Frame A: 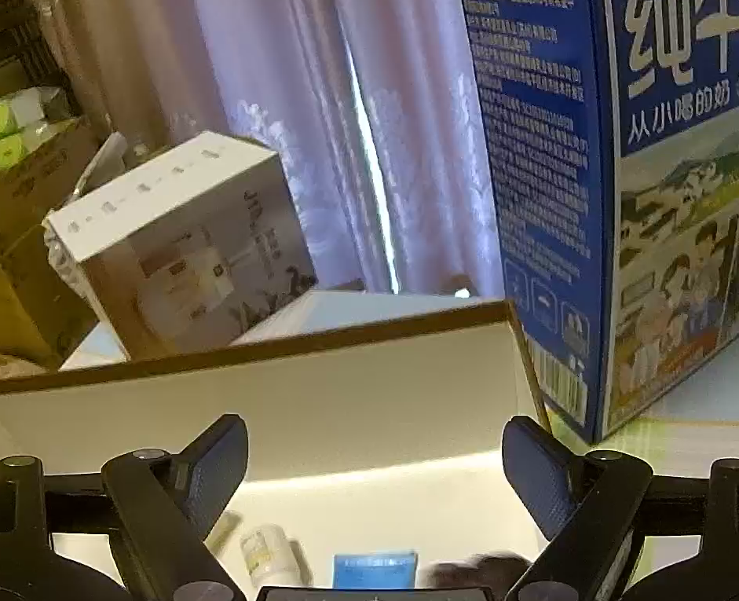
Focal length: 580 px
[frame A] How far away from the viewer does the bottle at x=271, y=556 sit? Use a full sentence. From where the picture was taken, the bottle at x=271, y=556 is about 29 cm away.
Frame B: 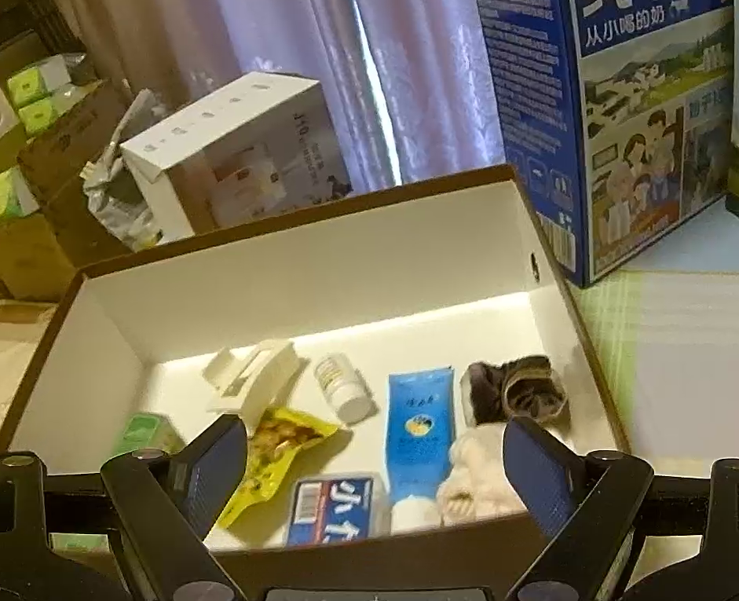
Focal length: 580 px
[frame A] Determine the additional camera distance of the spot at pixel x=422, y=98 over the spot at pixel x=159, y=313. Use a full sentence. Taking the spot at pixel x=159, y=313 as the reference, the spot at pixel x=422, y=98 is farther away by 84 cm.
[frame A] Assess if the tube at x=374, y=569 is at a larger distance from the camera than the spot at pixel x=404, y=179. no
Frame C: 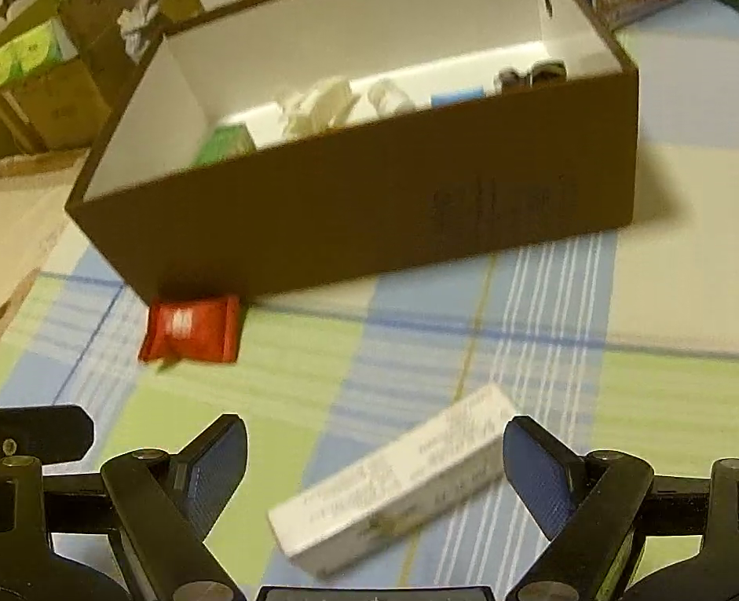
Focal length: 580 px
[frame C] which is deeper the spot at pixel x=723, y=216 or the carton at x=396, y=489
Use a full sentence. Between the spot at pixel x=723, y=216 and the carton at x=396, y=489, the greater distance from the camera belongs to the spot at pixel x=723, y=216.
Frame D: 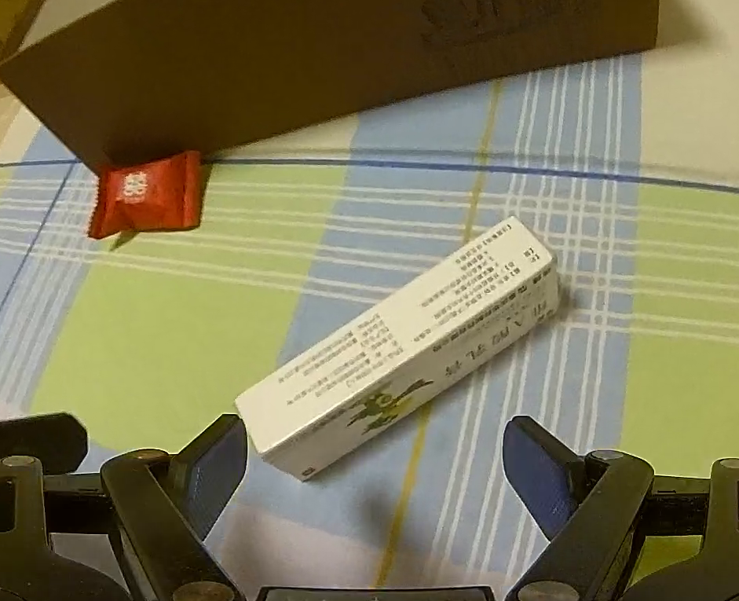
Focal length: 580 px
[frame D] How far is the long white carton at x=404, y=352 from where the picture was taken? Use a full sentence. The camera depth at the long white carton at x=404, y=352 is 20 cm.
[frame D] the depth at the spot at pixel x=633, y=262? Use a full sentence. The distance between the lens and the spot at pixel x=633, y=262 is 23 cm.
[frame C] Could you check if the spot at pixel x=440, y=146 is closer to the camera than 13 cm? no
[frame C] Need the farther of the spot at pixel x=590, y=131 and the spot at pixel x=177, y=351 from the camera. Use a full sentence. Ranking the spot at pixel x=590, y=131 and the spot at pixel x=177, y=351 by depth, the farther comes out as the spot at pixel x=177, y=351.
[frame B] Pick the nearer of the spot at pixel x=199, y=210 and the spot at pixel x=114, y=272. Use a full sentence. For the spot at pixel x=199, y=210 versus the spot at pixel x=114, y=272, closer to the camera is the spot at pixel x=114, y=272.
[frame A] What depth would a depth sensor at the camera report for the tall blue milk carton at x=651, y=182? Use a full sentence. Seen from the camera, the tall blue milk carton at x=651, y=182 lies at a depth of 24 cm.
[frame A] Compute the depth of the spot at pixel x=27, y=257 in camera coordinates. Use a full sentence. From where the picture was taken, the spot at pixel x=27, y=257 is about 98 cm away.
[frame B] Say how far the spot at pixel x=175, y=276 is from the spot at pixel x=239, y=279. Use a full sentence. Between the spot at pixel x=175, y=276 and the spot at pixel x=239, y=279, the distance is 5 cm.
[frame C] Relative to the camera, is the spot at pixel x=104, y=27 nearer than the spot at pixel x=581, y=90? no
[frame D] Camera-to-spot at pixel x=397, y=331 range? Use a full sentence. The z-distance from the camera to the spot at pixel x=397, y=331 is 20 cm.
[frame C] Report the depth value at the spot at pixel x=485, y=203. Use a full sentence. The spot at pixel x=485, y=203 is at a depth of 33 cm.
